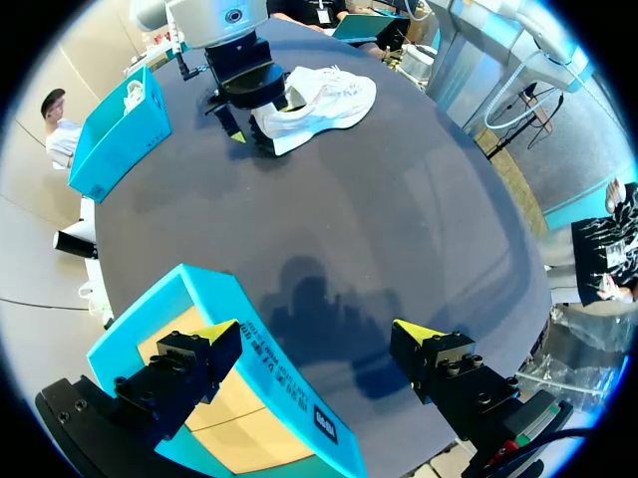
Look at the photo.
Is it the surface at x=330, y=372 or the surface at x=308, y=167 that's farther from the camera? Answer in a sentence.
Between the surface at x=330, y=372 and the surface at x=308, y=167, the greater distance from the camera belongs to the surface at x=308, y=167.

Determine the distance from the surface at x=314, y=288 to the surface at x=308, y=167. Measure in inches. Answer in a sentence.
The surface at x=314, y=288 and the surface at x=308, y=167 are 8.2 inches apart.

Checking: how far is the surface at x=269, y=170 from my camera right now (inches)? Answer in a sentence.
Relative to the camera, the surface at x=269, y=170 sits at a depth of 14.1 inches.

